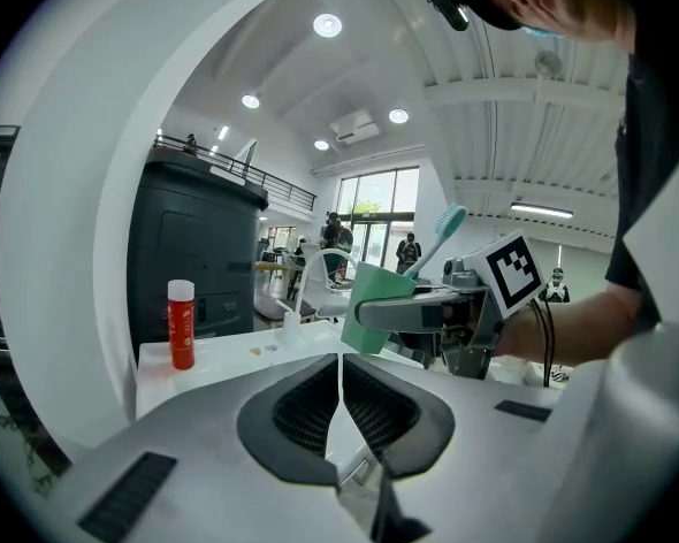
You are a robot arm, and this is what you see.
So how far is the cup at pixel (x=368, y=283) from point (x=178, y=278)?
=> 57.6 centimeters
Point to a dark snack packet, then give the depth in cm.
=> I can't find the dark snack packet in this picture.
